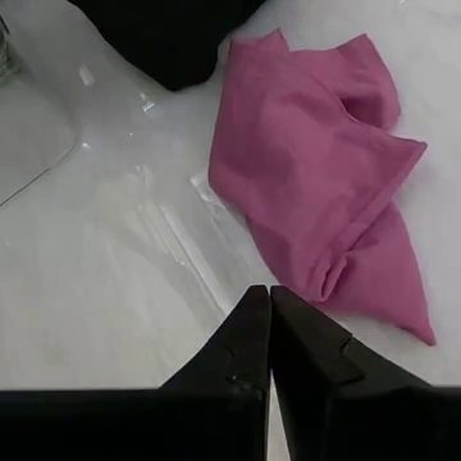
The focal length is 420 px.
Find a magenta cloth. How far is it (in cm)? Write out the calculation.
Pixel: (329, 179)
Edge pixels: (217, 194), (401, 185)
Apparent size = sqrt((401 - 217)^2 + (194 - 185)^2) = 184 px
Real size: about 12.1 cm
Distance = focal length * real size / apparent size = 420 * 12.1 / 184 = 27.6 cm
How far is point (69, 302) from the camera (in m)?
0.328
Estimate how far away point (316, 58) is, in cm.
31.5
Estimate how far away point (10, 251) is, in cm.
36.0
